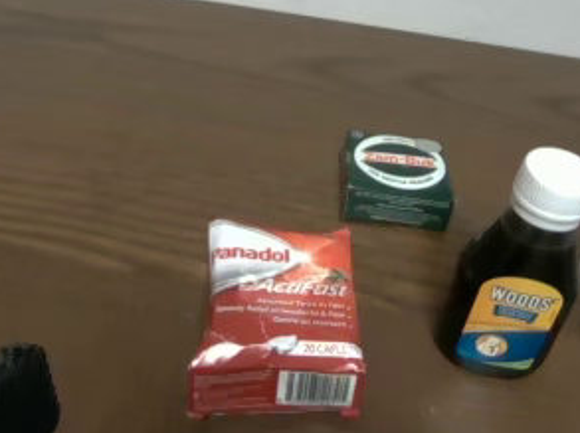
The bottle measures 4.5 cm across.
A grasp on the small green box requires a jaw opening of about 6.3 cm.
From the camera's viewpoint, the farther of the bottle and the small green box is the small green box.
